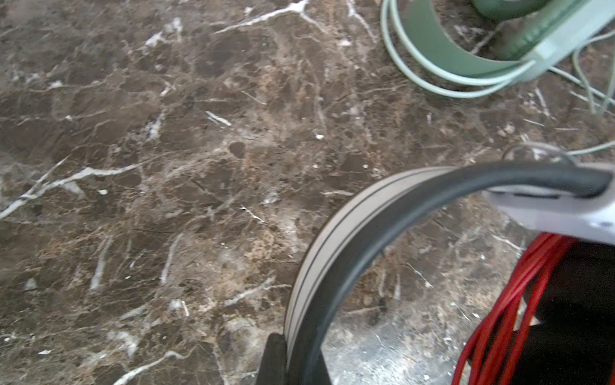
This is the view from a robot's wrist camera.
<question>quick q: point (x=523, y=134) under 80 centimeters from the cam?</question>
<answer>yes</answer>
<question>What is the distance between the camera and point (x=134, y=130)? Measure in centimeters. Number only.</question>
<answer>22.7</answer>
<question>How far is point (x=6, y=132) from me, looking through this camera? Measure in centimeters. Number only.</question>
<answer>20.2</answer>
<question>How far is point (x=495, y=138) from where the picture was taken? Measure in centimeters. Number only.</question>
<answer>32.2</answer>
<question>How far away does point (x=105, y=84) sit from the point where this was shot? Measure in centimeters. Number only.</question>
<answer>23.0</answer>
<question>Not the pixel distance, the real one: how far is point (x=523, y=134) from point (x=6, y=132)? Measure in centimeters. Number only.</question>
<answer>54.0</answer>
